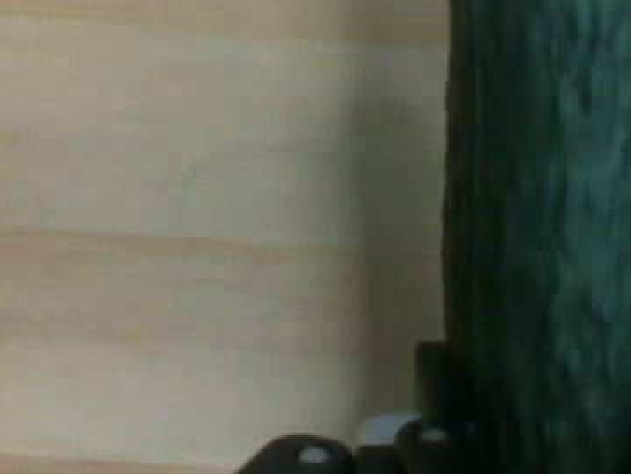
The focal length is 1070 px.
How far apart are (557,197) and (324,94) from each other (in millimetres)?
104

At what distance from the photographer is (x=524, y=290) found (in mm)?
150

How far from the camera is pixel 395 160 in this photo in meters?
0.239

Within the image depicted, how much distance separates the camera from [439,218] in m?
0.236

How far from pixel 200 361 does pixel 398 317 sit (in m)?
0.044

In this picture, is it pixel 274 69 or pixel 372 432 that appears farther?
pixel 274 69

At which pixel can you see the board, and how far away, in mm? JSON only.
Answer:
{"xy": [121, 175], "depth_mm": 241}

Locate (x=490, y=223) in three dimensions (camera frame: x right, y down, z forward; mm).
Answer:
(25, -2, 152)

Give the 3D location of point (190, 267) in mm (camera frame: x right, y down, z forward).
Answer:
(-27, 7, 236)

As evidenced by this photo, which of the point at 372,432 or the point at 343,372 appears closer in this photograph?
the point at 372,432

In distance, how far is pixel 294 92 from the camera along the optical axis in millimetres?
243

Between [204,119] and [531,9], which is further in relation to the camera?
[204,119]

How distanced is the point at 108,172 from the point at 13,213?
0.022m

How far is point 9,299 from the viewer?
23.6 centimetres

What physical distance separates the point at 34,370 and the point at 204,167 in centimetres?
5.7

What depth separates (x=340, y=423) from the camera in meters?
0.228

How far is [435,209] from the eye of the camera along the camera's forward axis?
0.777ft

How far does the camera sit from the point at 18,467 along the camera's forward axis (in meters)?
0.228

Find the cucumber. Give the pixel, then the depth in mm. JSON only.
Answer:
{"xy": [559, 138], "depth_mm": 147}
